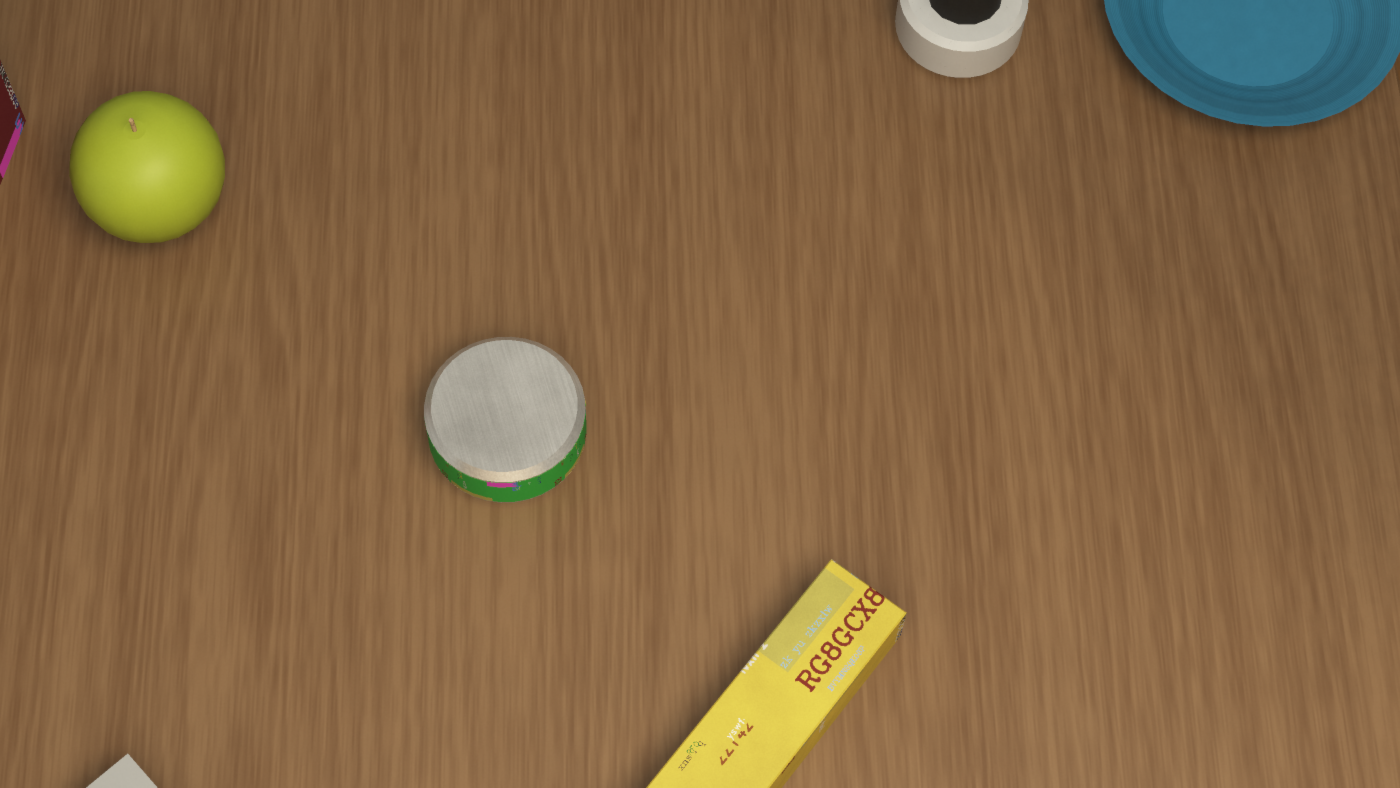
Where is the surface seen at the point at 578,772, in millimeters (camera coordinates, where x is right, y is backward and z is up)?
(-61, -1243, -191)

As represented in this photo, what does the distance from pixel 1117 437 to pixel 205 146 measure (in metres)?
0.52

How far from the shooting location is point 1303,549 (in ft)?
4.28

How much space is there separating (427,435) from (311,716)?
15.8 centimetres

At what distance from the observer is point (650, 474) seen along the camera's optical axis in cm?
131.5

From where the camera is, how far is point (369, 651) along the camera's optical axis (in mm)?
1268

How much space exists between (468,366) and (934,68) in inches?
13.13

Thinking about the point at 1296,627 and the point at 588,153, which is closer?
the point at 1296,627

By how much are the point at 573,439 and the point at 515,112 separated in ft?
0.74

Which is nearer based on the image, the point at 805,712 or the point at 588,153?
the point at 805,712

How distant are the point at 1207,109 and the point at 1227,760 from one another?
1.239 feet

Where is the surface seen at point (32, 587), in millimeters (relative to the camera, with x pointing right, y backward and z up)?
(-347, -1280, -101)

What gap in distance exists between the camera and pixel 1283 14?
1.45 m

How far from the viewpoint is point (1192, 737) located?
4.126 ft

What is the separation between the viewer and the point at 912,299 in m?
1.36

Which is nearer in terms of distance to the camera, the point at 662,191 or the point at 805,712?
the point at 805,712

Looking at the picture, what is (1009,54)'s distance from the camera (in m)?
1.43

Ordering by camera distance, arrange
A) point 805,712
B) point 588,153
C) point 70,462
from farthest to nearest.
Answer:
1. point 588,153
2. point 70,462
3. point 805,712

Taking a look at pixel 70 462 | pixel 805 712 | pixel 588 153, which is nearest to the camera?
pixel 805 712

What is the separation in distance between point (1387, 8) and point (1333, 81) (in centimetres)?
5.9

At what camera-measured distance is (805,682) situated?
1227mm

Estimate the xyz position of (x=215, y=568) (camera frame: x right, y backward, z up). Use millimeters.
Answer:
(-253, -1286, -91)

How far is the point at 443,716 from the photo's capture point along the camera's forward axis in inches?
49.36
